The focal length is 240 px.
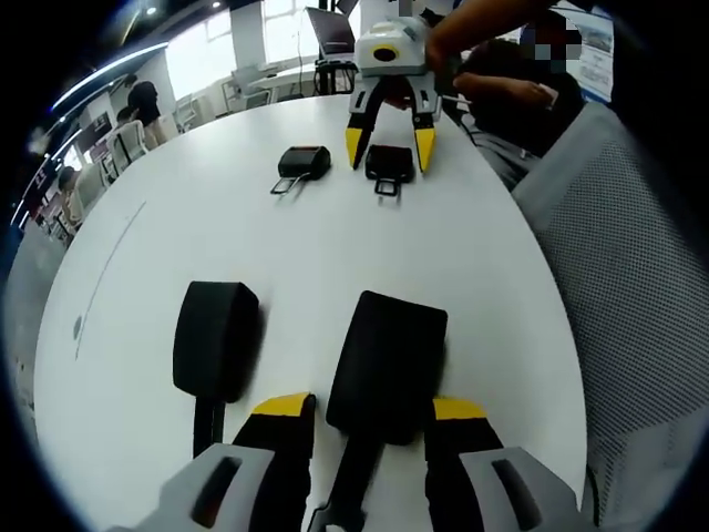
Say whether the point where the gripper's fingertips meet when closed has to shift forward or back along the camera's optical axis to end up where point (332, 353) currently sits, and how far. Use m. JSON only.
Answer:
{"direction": "forward", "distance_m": 0.021}

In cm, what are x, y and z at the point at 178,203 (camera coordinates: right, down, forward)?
(-25.6, -11.0, 23.3)

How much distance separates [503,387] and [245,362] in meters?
0.167

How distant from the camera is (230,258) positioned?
176 millimetres

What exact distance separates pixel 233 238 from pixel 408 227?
0.519 ft

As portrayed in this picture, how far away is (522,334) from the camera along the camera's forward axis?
0.457 ft

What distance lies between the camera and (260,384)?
12.4 centimetres

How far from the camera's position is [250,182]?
0.785 ft

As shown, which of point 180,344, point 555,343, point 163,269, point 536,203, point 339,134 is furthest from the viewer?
point 339,134

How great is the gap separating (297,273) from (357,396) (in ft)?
0.333

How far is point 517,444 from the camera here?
9.8 centimetres

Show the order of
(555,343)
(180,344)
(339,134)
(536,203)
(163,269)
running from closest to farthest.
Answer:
(180,344), (555,343), (163,269), (536,203), (339,134)

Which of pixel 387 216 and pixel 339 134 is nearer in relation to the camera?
pixel 387 216

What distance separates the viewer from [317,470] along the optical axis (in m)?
0.098

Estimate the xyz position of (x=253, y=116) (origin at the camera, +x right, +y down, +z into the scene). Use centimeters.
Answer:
(-27.7, -41.2, 42.3)

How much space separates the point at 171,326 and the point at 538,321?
0.295m

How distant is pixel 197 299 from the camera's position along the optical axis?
12.1 centimetres

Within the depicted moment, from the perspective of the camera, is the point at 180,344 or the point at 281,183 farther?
the point at 281,183

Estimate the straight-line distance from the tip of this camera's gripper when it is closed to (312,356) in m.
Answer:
0.043

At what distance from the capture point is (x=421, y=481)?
0.307 feet

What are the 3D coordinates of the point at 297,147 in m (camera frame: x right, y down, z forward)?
(-0.077, -0.153, 0.225)

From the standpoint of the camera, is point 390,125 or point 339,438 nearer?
point 339,438

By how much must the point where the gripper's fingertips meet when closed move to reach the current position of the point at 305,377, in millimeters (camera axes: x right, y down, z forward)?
(-39, -3, 13)

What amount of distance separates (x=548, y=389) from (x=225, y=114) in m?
5.153

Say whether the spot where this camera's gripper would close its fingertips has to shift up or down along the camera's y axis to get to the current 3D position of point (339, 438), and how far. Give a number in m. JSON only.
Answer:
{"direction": "down", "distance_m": 0.028}

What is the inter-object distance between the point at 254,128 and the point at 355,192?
1.142 feet

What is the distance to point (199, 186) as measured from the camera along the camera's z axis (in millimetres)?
249
